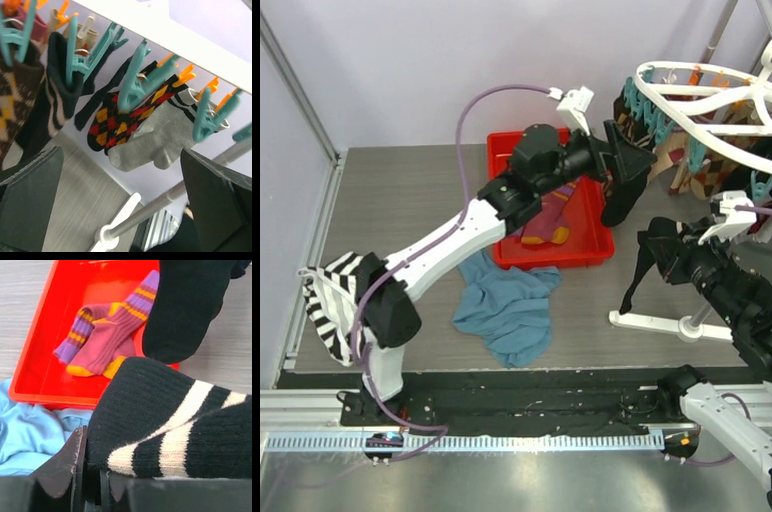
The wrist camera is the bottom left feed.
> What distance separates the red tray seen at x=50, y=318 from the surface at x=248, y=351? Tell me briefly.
Somewhere around 39.5 cm.
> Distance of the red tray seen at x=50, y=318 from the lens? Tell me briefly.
Somewhere near 61.3 cm.
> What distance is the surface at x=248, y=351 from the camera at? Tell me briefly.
Close to 53.9 cm.
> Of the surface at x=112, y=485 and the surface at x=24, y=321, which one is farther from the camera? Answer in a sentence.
The farther one is the surface at x=24, y=321.
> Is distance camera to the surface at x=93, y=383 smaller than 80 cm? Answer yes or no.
yes
